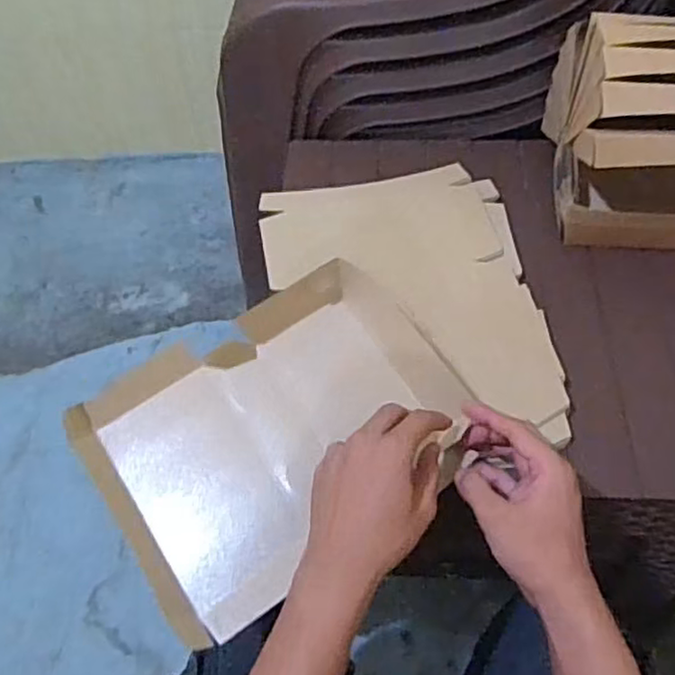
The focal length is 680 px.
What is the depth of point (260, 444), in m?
0.53
